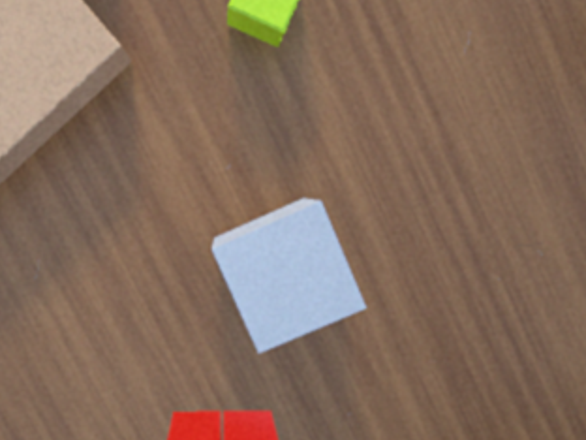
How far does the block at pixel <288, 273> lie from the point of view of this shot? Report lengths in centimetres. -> 25.8
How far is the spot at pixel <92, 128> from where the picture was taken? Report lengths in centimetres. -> 29.6
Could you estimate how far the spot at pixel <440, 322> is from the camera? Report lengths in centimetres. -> 33.0
